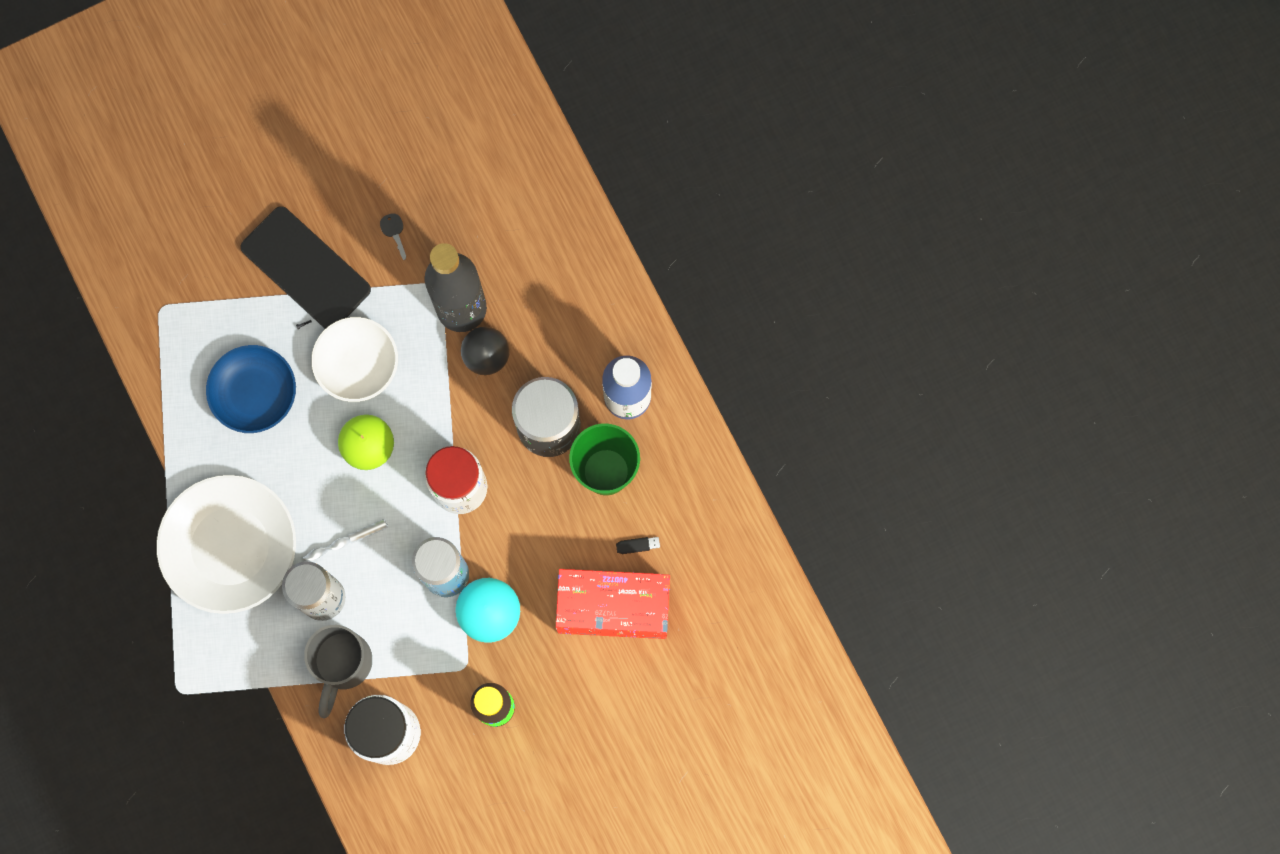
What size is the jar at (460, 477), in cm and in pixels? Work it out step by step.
True span ≈ 6.2 cm
Edges: (431, 492), (481, 467)
Span in pixels = √((481 - 431)² + (492 - 467)²) = 56 px
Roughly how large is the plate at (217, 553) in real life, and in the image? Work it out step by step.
True span ≈ 15.8 cm
Edges: (177, 594), (275, 495)
Span in pixels = √((275 - 177)² + (594 - 495)²) = 139 px
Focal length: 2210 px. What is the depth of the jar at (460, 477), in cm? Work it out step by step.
Distance from the camera = focal length · true span / span in pixels = 2210 · 6.2 / 56 = 244.7 cm
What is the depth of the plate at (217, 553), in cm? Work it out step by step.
Distance from the camera = focal length · true span / span in pixels = 2210 · 15.8 / 139 = 251.2 cm
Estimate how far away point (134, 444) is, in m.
3.27
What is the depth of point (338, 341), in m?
2.59
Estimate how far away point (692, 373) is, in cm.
259.2
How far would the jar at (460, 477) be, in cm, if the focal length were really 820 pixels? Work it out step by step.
Distance from the camera = focal length · true span / span in pixels = 820 · 6.2 / 56 = 90.8 cm
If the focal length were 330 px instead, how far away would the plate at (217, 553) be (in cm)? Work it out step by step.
Distance from the camera = focal length · true span / span in pixels = 330 · 15.8 / 139 = 37.5 cm
